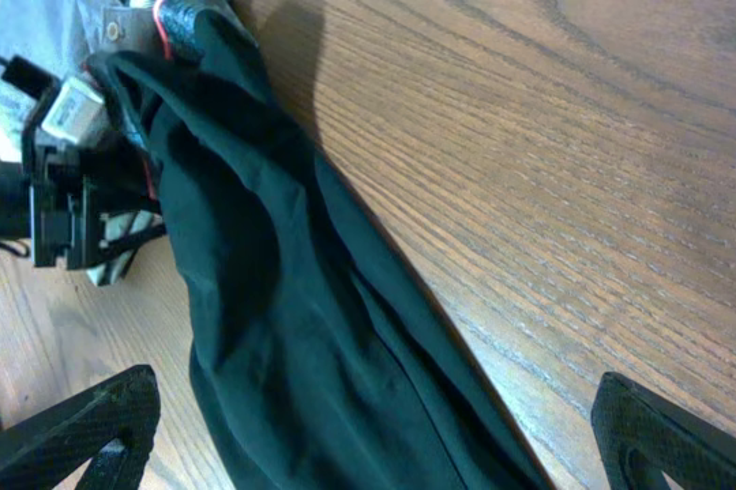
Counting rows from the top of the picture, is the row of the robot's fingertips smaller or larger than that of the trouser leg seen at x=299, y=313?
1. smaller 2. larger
2
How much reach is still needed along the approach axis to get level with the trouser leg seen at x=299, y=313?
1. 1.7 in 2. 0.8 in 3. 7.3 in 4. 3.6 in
3
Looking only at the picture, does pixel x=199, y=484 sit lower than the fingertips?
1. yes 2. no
1
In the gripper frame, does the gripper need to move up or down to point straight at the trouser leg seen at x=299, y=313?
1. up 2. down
2
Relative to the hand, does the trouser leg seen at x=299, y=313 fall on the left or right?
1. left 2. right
1
